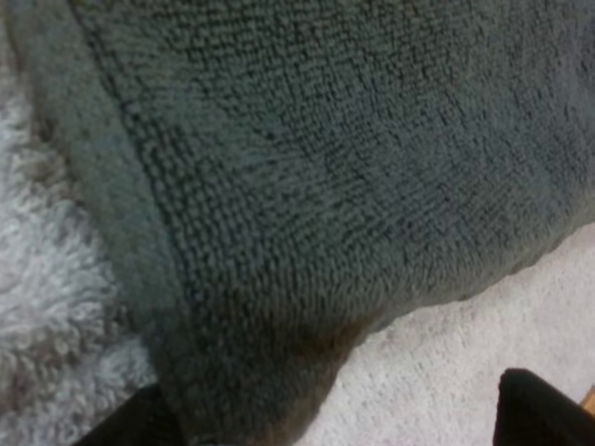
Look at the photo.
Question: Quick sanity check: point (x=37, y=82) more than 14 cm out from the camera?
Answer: No.

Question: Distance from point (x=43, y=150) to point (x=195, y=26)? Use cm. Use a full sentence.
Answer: Point (x=195, y=26) and point (x=43, y=150) are 3.1 cm apart.

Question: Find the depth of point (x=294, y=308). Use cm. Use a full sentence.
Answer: Measured from the camera, point (x=294, y=308) is 10.1 cm away.

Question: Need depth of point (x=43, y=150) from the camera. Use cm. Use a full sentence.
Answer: The z-distance from the camera to point (x=43, y=150) is 8.8 cm.

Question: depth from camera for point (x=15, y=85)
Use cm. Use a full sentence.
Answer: From the viewpoint of this photo, point (x=15, y=85) is 8.2 cm away.

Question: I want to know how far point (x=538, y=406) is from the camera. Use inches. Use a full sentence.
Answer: The camera sees point (x=538, y=406) at a depth of 3.2 in.

